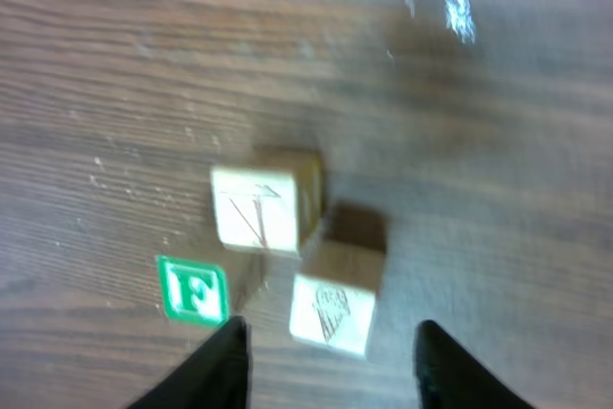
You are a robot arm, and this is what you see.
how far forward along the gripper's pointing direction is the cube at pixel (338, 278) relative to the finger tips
approx. 0.037 meters
